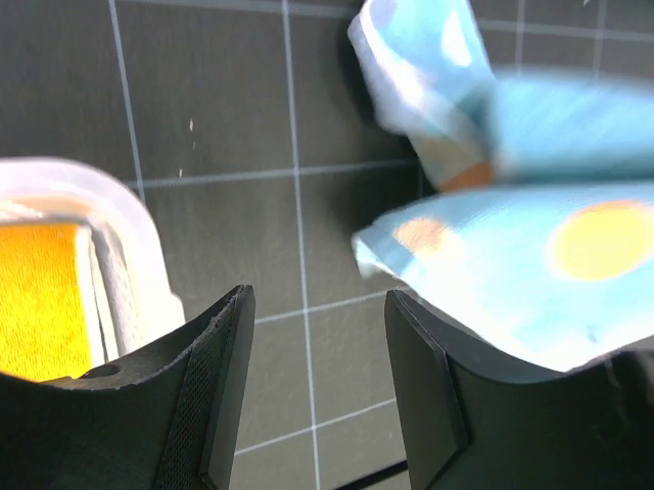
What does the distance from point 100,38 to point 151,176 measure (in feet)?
0.266

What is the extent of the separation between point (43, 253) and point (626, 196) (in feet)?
0.986

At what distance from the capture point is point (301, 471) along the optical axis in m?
0.347

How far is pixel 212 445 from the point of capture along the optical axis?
93 mm

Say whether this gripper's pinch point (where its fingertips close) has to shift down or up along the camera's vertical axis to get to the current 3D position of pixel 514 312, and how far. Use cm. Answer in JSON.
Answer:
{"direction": "down", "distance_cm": 2.2}

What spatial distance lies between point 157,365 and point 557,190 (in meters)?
0.216

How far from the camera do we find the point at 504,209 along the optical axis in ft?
0.709

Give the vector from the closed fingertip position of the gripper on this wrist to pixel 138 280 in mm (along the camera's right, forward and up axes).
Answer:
(-75, 16, 5)

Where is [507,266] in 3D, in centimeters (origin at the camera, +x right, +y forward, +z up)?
(10.3, 22.9, -1.1)

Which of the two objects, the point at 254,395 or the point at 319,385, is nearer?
the point at 254,395

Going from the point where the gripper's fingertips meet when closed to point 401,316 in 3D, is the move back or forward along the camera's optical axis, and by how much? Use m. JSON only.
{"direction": "back", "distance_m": 0.030}

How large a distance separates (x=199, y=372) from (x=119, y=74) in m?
0.220

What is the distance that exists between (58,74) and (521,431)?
27.4 centimetres

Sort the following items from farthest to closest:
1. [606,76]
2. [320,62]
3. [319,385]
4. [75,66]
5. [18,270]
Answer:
[606,76] > [319,385] > [320,62] > [75,66] > [18,270]

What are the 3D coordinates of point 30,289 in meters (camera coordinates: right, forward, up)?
(-0.150, 0.200, -0.021)

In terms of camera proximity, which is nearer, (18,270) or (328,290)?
(18,270)

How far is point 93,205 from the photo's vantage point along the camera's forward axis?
0.503 feet

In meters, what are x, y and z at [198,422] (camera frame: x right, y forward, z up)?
(-0.027, 0.084, -0.037)

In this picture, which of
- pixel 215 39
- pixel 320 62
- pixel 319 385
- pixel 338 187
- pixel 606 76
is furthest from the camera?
pixel 606 76

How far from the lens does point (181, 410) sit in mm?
74

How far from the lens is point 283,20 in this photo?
26.5cm

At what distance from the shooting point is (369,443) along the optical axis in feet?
1.222

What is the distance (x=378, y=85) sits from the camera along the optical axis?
282 millimetres

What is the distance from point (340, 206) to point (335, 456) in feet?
0.741

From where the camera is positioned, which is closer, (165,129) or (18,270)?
(18,270)

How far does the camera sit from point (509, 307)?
241mm

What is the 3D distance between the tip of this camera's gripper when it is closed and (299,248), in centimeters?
15.7
